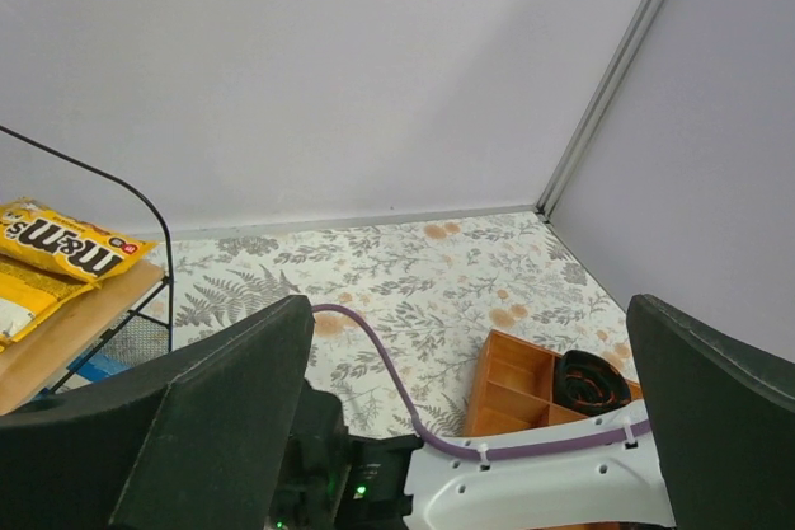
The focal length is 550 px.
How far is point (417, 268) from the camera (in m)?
0.841
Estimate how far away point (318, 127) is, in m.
0.750
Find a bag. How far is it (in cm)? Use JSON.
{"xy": [79, 251], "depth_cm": 41.7}
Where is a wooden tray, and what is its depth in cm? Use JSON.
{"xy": [512, 406], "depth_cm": 66.7}
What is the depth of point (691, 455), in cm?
10.5
